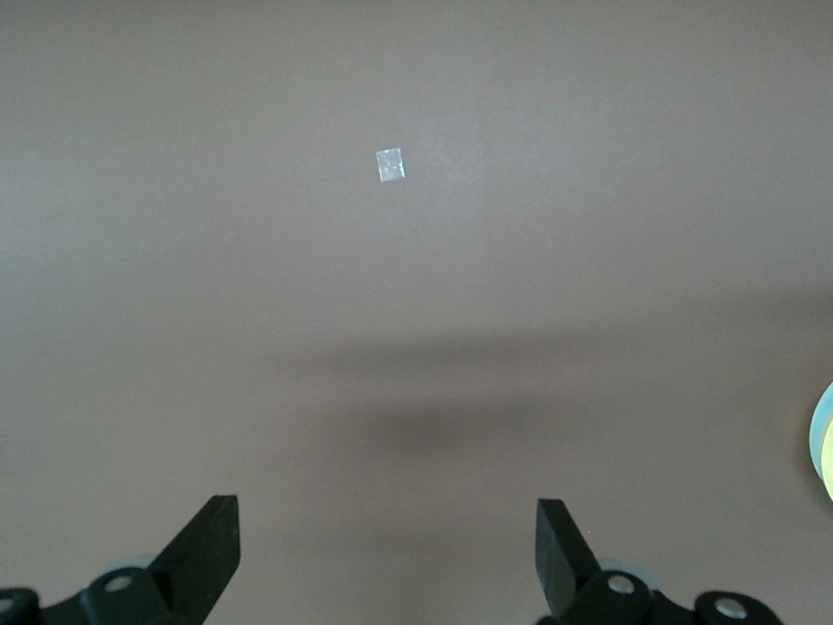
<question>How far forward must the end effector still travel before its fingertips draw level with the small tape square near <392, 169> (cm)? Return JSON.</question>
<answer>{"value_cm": 34.8}</answer>
